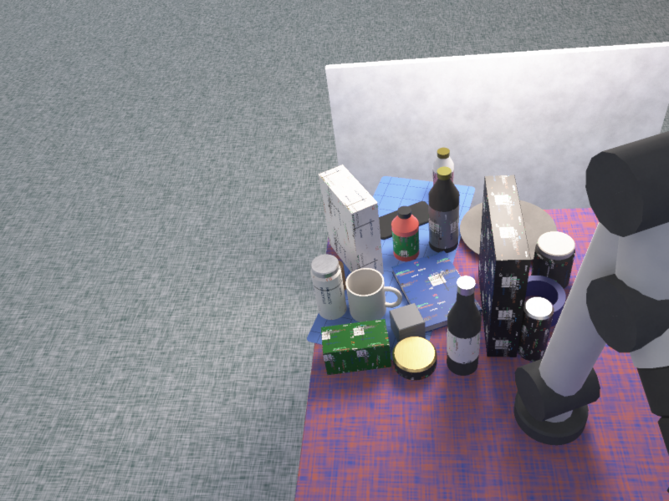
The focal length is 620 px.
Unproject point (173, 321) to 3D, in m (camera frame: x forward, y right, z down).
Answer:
(2.389, -0.619, 0.275)

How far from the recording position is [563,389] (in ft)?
3.217

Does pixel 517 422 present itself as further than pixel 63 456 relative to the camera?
No

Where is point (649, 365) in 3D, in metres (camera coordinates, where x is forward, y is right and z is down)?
(0.720, 0.365, 0.133)

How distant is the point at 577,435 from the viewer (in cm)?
106.0

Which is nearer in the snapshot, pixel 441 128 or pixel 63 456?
pixel 441 128

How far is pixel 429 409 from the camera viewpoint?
1.145 m

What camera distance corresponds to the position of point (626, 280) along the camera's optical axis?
2.323 feet

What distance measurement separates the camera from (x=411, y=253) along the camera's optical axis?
1.406m

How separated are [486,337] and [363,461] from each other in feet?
1.124

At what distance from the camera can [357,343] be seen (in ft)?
3.876

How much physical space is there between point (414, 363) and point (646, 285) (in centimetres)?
55.3

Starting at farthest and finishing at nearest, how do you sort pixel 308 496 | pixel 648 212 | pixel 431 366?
1. pixel 431 366
2. pixel 308 496
3. pixel 648 212

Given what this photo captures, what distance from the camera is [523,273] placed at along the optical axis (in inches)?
41.01

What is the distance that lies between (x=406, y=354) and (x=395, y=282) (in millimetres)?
225

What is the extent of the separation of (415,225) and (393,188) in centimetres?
27.5

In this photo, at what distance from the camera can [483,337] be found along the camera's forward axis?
1.247m

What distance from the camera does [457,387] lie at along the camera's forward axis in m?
1.171

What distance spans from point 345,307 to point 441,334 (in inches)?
8.17

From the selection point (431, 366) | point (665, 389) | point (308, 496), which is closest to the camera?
point (665, 389)

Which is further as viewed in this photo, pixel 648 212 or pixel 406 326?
pixel 406 326

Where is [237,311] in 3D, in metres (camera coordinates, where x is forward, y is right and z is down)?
(2.392, -0.375, 0.233)

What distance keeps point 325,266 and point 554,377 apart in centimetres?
47.9
